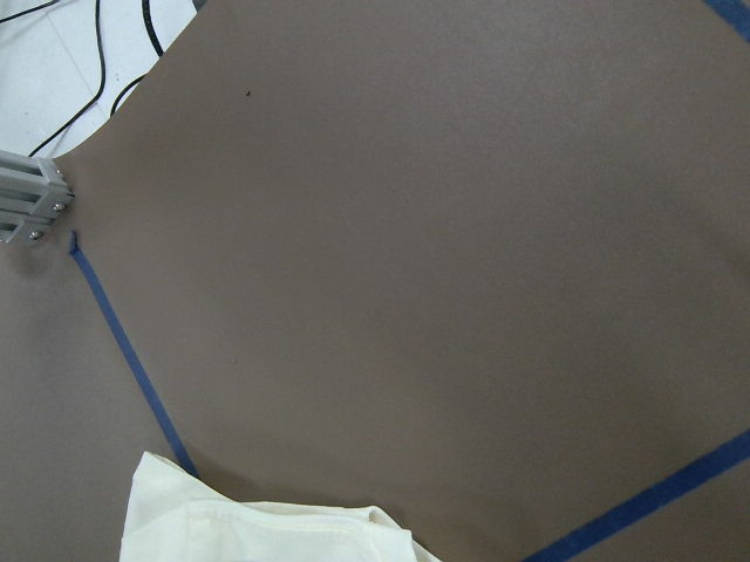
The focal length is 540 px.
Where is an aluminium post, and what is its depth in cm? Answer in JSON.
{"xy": [31, 205], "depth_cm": 39.5}
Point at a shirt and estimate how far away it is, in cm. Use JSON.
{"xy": [258, 526], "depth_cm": 33.4}
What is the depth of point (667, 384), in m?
0.250
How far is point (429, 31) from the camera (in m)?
0.308
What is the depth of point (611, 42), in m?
0.268
